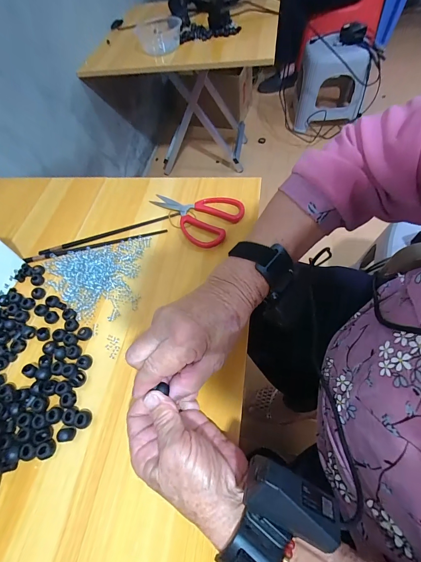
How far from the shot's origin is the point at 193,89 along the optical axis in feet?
3.439

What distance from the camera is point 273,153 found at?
1.433 meters

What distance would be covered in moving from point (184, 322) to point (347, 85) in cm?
171.7

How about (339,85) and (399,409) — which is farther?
(339,85)

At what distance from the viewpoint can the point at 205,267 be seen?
0.410 metres

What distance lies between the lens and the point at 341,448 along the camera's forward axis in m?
0.312

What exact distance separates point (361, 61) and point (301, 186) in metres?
1.294

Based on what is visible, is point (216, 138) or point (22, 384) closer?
point (22, 384)

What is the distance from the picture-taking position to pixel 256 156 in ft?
4.789

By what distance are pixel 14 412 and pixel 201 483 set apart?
0.242 m

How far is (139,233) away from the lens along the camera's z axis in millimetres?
457

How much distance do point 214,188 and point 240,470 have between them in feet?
1.346

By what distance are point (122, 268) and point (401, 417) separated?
37.2cm

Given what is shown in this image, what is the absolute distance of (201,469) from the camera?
214mm

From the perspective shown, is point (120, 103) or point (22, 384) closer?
point (22, 384)

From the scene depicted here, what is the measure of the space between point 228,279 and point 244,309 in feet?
0.115

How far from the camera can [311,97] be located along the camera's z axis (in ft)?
4.299

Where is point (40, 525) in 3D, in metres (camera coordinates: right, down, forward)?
(-0.165, 0.236, 0.273)

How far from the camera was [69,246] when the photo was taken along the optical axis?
455 mm

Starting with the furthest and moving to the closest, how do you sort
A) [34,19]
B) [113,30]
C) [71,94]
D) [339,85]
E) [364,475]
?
[339,85], [113,30], [71,94], [34,19], [364,475]

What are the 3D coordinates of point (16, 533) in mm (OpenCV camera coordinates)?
(-187, 243, 272)

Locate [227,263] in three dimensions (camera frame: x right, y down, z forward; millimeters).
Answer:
(18, -18, 296)

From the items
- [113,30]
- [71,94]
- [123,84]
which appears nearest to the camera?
[71,94]
